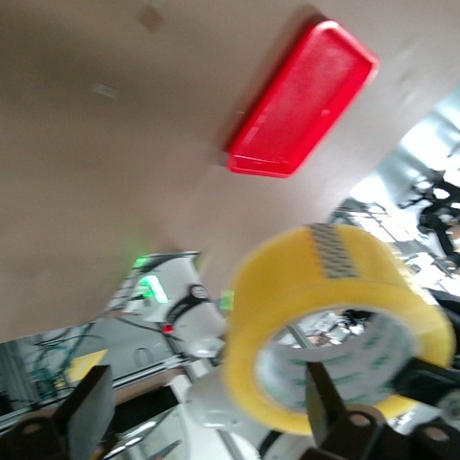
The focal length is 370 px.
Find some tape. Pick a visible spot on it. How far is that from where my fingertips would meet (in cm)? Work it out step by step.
Where the fingertips would meet: pixel (210, 374), depth ≈ 16.4 cm
Tape: pixel (321, 267), depth ≈ 24.1 cm
Forward = object depth − fingertip depth = 24.1 − 16.4 = 7.7 cm
Right of the fingertips ≈ 6.7 cm
Down from the fingertips ≈ -4.0 cm
Straight-line distance = √(forward² + right² + down²) = √(7.7² + 6.7² + (-4.0)²) = 11.0 cm
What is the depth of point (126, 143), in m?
0.61
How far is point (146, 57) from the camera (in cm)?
51.2
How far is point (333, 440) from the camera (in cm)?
9.9
